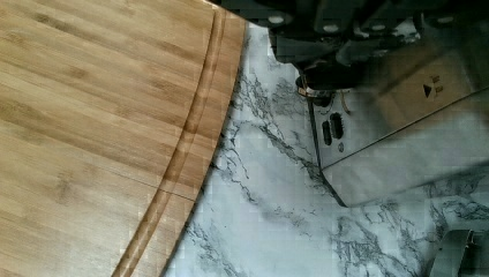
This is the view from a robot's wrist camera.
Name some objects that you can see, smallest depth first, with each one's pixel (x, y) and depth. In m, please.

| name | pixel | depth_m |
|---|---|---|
| black metal object | [337, 129] | 0.220 |
| black metal object | [325, 126] | 0.236 |
| round wooden cutting board | [112, 113] | 0.244 |

